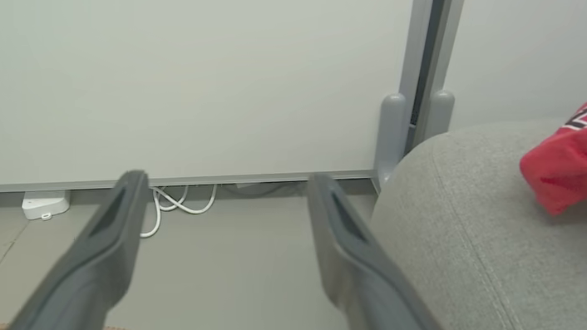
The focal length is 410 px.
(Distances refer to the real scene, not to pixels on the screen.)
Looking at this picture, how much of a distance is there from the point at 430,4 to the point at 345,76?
0.159 meters

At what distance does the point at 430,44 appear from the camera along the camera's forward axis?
0.690 m

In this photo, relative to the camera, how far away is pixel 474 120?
767 mm

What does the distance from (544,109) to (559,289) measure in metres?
0.584

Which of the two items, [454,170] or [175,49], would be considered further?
[175,49]

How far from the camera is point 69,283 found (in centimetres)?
6.9

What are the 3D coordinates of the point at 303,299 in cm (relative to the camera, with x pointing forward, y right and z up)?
(67.0, 1.5, -21.9)

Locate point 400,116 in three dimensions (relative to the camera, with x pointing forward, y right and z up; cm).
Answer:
(74.3, 18.2, 8.4)

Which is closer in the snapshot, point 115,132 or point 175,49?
point 175,49

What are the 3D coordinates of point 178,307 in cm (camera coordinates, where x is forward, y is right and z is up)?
(64.6, -18.9, -23.5)

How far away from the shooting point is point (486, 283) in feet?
0.964

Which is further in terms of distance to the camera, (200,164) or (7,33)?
(200,164)

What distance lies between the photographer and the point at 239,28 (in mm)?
627

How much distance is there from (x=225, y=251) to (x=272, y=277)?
0.104 meters

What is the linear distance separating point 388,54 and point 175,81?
35.1 centimetres

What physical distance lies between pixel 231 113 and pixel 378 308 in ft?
2.186

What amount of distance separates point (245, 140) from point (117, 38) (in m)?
0.282

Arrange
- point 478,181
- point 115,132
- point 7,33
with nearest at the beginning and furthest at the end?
point 478,181 < point 7,33 < point 115,132

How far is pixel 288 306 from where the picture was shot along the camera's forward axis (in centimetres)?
65.9

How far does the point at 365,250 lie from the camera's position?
0.270 feet

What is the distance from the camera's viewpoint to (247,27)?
0.627m

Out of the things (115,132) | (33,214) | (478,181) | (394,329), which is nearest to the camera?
(394,329)

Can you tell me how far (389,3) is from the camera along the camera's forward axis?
628 millimetres
